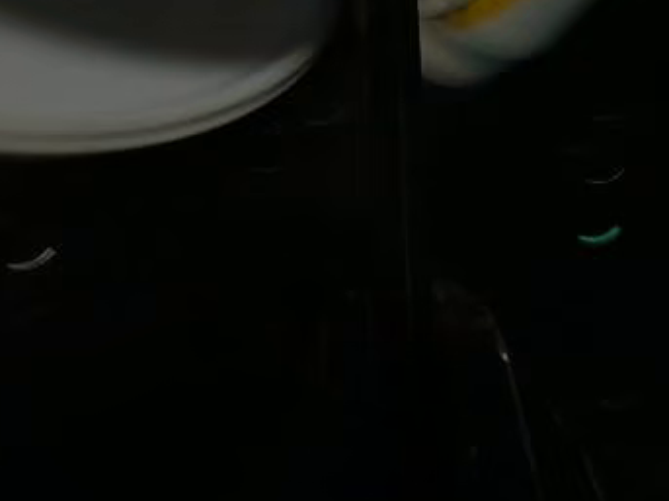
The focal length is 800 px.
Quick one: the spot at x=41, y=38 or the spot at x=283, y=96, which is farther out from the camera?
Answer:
The farther one is the spot at x=283, y=96.
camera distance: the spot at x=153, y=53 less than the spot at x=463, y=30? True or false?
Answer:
True
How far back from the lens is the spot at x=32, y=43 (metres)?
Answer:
It's about 0.184 m away.
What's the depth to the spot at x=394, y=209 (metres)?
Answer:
Maybe 0.102 m.
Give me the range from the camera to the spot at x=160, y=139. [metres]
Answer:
I'd estimate 0.199 m.
